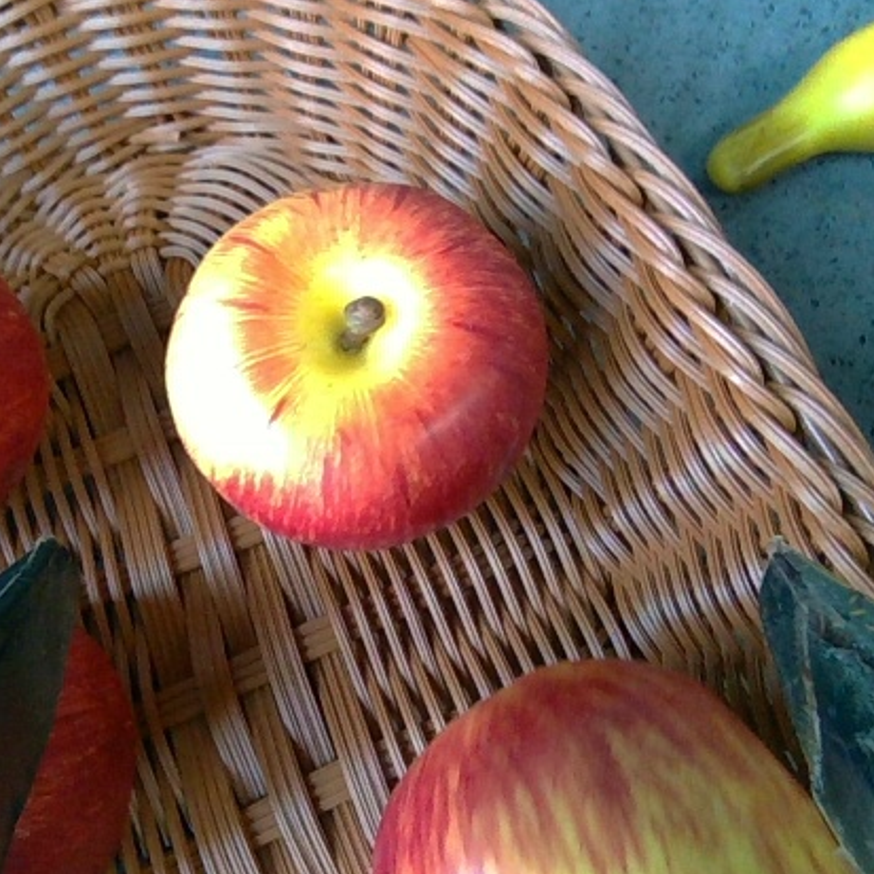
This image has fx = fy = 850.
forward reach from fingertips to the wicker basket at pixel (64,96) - 176 millimetres
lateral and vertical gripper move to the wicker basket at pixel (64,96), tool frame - 86 millimetres left, then 23 millimetres up
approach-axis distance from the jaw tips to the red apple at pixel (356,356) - 49 millimetres
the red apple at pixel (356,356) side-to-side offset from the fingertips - 5 millimetres left
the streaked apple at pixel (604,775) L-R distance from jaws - 25 millimetres right
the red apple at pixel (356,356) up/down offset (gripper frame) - 4 millimetres up
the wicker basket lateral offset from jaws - 86 millimetres left
